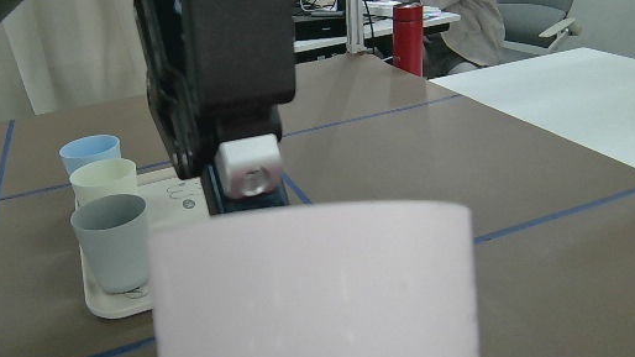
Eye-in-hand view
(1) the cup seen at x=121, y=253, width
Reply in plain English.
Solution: 6.6 centimetres
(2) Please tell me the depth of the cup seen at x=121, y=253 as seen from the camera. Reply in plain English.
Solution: Depth: 56.1 centimetres.
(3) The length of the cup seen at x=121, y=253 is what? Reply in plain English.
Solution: I'd put the cup seen at x=121, y=253 at 9.8 centimetres.
